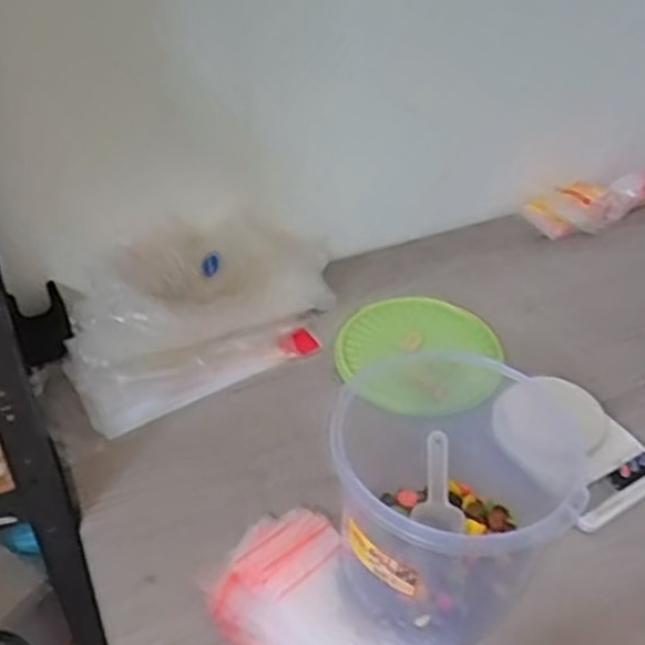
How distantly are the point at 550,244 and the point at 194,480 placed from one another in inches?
26.99

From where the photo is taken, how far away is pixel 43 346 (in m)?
1.017

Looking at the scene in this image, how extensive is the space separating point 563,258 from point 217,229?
0.571m

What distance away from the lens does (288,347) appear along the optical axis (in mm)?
1007

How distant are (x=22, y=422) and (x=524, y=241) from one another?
0.806 metres

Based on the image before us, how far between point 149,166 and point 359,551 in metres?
0.516

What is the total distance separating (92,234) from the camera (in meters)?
0.954

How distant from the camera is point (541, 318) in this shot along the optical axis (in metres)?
1.136

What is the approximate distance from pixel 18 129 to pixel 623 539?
0.800m

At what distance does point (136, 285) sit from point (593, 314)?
26.92 inches

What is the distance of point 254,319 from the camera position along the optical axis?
1001 mm

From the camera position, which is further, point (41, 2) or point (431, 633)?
point (41, 2)

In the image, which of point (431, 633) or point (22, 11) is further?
point (22, 11)

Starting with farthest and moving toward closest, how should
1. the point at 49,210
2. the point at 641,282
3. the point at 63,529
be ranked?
the point at 641,282 > the point at 49,210 > the point at 63,529

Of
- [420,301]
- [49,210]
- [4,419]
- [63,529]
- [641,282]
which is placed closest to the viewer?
[4,419]

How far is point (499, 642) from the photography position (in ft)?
2.368

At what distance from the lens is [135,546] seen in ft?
2.653

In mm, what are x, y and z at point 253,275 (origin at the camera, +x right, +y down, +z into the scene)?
(-88, -60, 1004)

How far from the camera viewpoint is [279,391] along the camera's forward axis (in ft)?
3.119

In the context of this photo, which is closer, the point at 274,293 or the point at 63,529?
the point at 63,529

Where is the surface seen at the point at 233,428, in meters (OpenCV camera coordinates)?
(-0.103, 0.122, 0.920)

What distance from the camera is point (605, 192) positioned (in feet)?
4.175

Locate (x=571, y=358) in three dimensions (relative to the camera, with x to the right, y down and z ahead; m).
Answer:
(0.329, 0.047, 1.046)
